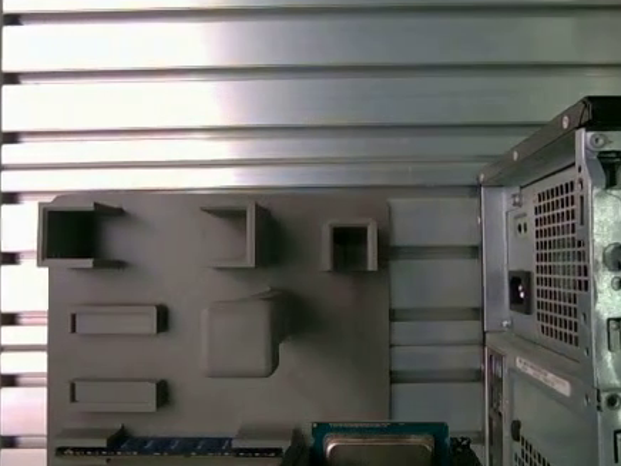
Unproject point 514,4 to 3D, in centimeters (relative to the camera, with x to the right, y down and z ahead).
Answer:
(13.6, -15.1, 36.7)

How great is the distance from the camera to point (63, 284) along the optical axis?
14.58 inches

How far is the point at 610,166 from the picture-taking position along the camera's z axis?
0.626ft

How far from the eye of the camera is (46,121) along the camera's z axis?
0.386 meters

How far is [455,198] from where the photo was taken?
362 mm

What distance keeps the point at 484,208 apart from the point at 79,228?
255 millimetres

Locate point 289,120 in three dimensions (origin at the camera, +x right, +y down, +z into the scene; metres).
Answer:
(-0.013, -0.074, 0.373)

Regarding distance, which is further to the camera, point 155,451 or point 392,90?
point 392,90

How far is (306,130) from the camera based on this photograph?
0.372 metres

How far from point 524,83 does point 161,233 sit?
256mm

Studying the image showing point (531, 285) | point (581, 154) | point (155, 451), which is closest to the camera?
point (581, 154)

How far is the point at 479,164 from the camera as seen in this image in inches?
14.26

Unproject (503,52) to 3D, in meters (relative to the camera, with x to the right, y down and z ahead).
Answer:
(0.128, -0.119, 0.366)

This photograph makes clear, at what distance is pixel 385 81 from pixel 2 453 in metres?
0.348

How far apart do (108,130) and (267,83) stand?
109mm

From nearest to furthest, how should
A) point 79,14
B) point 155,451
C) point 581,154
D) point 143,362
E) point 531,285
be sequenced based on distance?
point 581,154, point 531,285, point 155,451, point 143,362, point 79,14

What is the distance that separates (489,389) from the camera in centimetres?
33.8

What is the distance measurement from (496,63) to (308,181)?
14.6 centimetres

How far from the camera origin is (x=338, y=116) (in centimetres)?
37.1

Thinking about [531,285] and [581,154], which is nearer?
[581,154]

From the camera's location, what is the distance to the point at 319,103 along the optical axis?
37.3cm

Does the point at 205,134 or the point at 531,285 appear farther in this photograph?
the point at 205,134

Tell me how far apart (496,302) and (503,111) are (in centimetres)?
12.5
